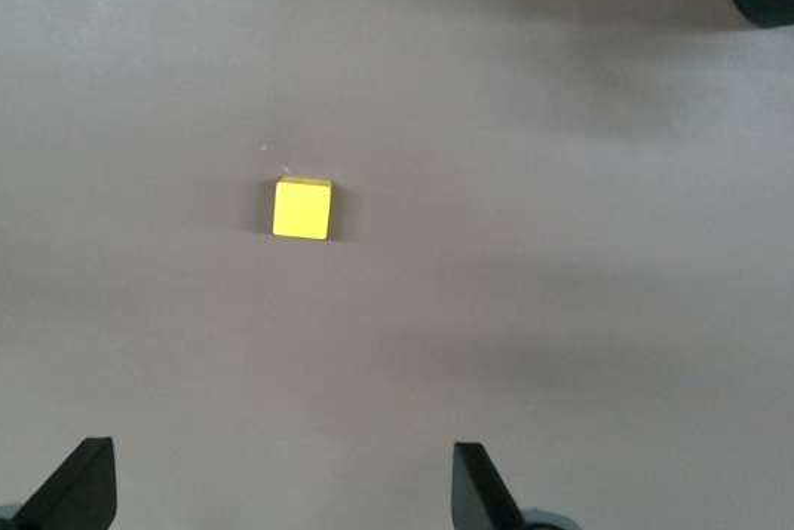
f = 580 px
The width across the yellow block works out to 4.9 centimetres.
In camera coordinates, the yellow block has a depth of 52.3 centimetres.
